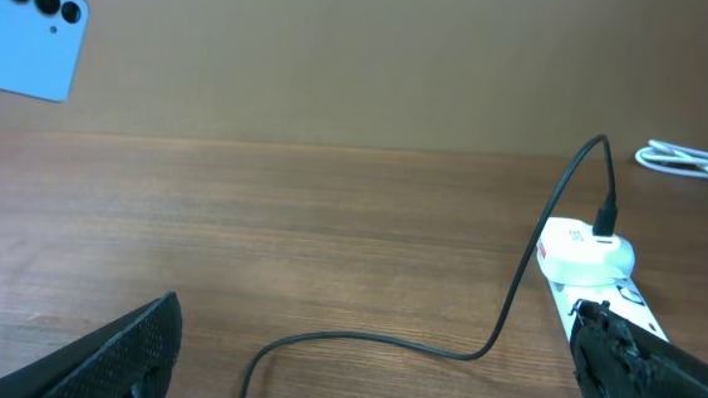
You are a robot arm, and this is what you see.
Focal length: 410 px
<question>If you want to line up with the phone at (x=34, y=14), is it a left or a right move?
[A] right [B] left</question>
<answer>B</answer>
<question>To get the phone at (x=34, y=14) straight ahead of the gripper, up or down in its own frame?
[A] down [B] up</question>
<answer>B</answer>
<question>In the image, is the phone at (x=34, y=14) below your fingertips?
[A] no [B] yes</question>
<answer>A</answer>
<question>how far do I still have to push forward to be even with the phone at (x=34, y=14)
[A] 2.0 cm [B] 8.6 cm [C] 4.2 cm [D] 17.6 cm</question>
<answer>D</answer>
